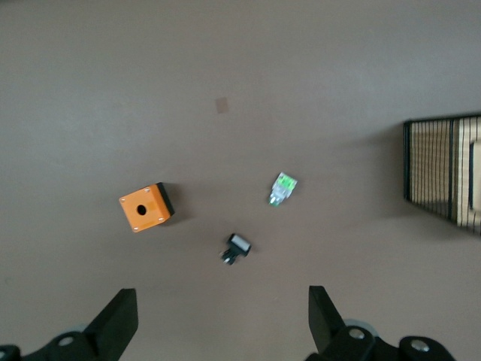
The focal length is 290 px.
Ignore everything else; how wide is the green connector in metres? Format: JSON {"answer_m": 0.040}
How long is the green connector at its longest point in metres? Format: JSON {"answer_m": 0.067}
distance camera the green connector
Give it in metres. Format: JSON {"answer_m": 0.579}
